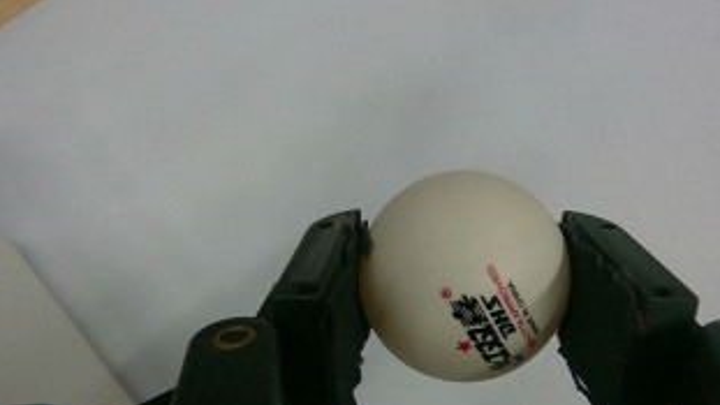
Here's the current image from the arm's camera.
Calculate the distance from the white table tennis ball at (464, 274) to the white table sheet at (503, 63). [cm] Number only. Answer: 20.1
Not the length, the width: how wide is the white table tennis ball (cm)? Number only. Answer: 3.8
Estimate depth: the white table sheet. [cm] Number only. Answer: 25.9
